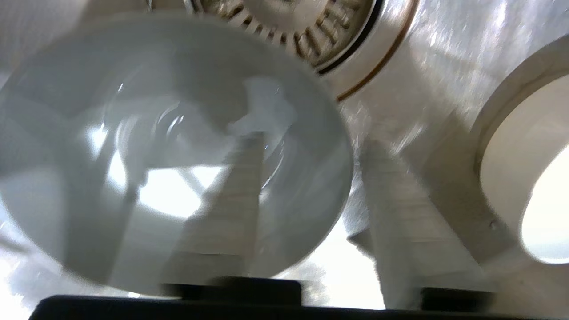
<question>Depth estimate for the point at 466,134, please. Roughly is fine. Tell me briefly.</question>
<answer>The depth is 18 cm.</answer>
<question>depth check: the point at 506,111 beyond the drain strainer located at 306,26?</question>
<answer>Yes</answer>
<question>Is the point at 397,110 or the point at 286,39 the nearer one? Tell me briefly.</question>
<answer>The point at 286,39 is nearer the lens.</answer>
<question>Could you estimate how far the point at 464,159 is from the camera? Roughly is fine. Tell me briefly.</question>
<answer>Its depth is about 19 cm.</answer>
